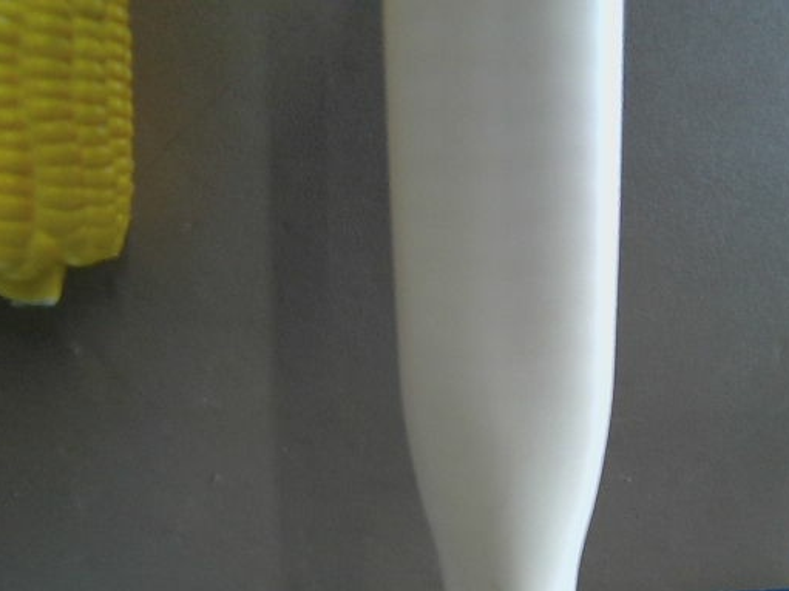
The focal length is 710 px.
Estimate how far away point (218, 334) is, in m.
0.215
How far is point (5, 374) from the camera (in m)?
0.208
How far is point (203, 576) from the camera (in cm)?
24.1
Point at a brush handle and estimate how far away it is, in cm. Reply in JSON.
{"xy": [502, 85], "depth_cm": 10.8}
